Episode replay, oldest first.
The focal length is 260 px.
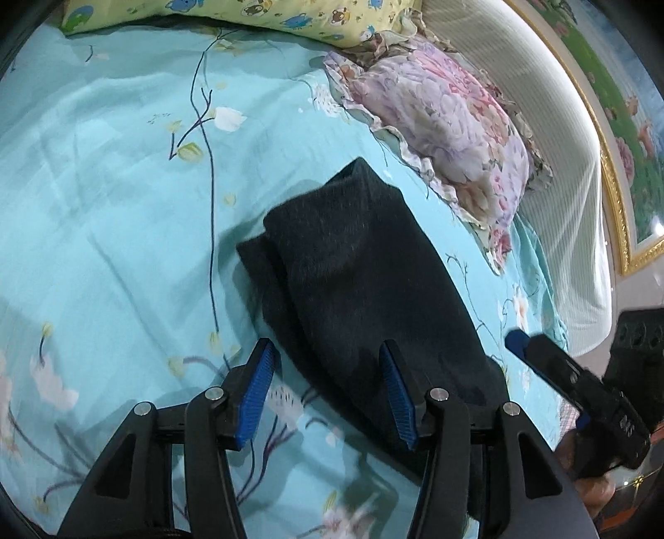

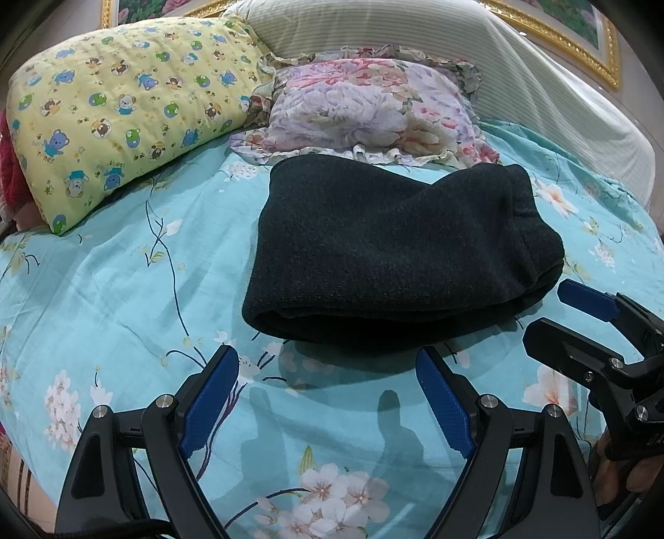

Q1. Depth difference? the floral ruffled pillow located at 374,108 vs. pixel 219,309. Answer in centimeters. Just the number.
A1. 16.3

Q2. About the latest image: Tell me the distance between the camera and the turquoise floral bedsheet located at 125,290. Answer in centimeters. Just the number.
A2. 17.5

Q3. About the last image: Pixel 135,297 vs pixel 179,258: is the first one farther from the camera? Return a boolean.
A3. false

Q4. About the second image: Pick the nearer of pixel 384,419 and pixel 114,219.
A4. pixel 384,419

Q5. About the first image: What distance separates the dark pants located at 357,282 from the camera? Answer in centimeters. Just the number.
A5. 12.6

